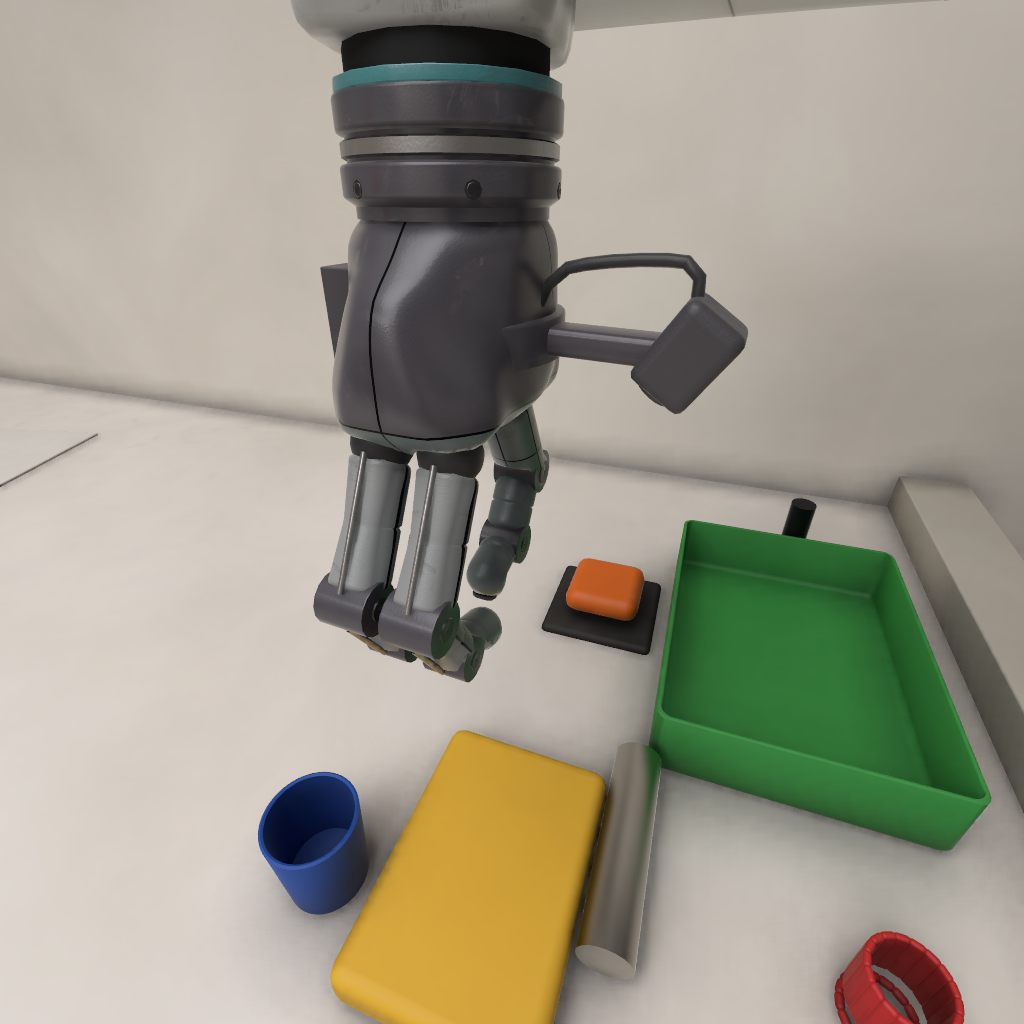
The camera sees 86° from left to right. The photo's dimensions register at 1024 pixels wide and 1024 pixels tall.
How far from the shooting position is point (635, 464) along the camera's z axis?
692 millimetres

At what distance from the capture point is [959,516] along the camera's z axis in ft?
1.717

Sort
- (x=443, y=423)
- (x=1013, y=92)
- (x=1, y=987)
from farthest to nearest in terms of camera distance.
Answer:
1. (x=1013, y=92)
2. (x=1, y=987)
3. (x=443, y=423)

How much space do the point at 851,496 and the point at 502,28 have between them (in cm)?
64.6

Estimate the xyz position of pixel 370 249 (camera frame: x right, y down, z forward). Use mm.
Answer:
(-35, -66, 136)

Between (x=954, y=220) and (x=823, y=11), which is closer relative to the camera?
(x=823, y=11)

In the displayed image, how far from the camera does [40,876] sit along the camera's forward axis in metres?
0.297

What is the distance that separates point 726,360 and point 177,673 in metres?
0.452

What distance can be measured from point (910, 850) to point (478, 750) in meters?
0.250

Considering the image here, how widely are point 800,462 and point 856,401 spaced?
0.278ft

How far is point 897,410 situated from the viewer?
0.563m

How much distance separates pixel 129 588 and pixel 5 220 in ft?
2.465

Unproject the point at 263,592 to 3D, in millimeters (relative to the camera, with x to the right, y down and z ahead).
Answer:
(-228, 74, 498)

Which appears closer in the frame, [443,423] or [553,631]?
[443,423]

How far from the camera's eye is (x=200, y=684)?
409mm

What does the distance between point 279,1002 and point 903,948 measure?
28.1 centimetres

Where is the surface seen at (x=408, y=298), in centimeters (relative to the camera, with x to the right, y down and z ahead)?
(-2.4, -5.1, 12.8)

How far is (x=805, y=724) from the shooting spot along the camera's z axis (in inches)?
14.62

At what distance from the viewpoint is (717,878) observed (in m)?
0.294

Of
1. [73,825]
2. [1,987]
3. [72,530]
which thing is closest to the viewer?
[1,987]

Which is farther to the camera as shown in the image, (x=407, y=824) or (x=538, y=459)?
(x=407, y=824)

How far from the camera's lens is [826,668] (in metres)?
0.413

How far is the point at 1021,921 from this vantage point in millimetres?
276
